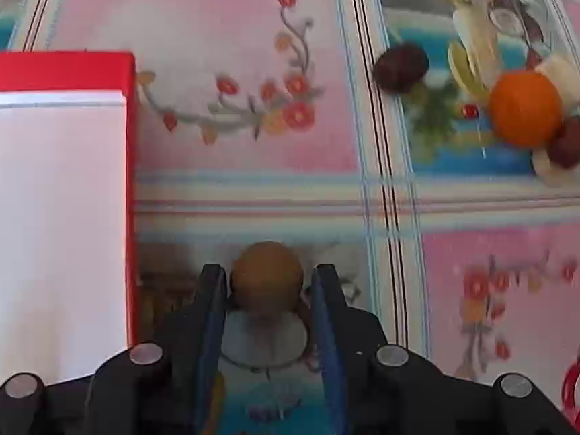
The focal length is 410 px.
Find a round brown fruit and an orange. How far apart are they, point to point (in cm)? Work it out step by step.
Round brown fruit: pixel (268, 272), depth ≈ 12.0 cm
Orange: pixel (525, 102), depth ≈ 13.9 cm
Difference in the image plane ≈ 11.7 cm
Depth difference = 13.9 - 12.0 = 1.9 cm
Distance = sqrt(difference in the image plane^2 + depth difference^2) = sqrt(11.7^2 + 1.9^2) = 11.9 cm
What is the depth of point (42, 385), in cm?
6.3
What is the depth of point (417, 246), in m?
0.142
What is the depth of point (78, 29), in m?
0.153
